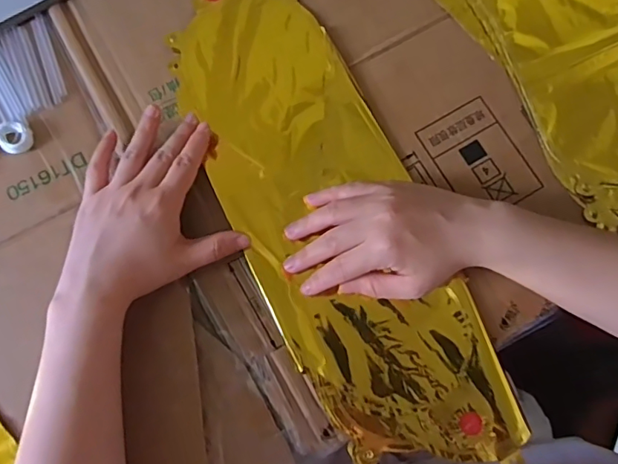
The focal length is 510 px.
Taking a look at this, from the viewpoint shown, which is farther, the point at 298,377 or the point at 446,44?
the point at 446,44

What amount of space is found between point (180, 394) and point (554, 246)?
28.6 centimetres

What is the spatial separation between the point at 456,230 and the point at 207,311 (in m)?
0.191

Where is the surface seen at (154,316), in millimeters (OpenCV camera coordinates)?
(-114, 62, 383)

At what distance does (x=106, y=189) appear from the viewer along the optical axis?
37.6 centimetres

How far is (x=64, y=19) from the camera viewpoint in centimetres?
43.6

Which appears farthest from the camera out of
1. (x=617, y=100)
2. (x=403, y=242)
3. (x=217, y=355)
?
(x=617, y=100)

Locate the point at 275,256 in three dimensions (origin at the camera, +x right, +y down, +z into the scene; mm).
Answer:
(-25, 18, 393)

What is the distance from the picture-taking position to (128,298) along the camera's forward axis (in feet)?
1.146

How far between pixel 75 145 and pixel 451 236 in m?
0.301

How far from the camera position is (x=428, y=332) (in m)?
0.385

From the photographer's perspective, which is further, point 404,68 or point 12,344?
point 404,68

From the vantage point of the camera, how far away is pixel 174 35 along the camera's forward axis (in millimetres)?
424

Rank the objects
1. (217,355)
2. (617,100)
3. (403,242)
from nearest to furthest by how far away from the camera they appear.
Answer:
(403,242), (217,355), (617,100)

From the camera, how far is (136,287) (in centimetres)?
35.1

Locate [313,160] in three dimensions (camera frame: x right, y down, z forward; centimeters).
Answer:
(0.4, -5.6, 40.4)

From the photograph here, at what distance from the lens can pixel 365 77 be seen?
0.426m

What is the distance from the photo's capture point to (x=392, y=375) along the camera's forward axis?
38.1cm

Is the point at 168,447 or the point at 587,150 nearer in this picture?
the point at 168,447

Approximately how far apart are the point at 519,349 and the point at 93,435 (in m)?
0.676

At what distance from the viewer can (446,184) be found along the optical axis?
409 mm

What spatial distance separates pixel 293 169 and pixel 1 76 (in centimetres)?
25.4

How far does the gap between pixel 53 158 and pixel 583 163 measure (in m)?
0.426
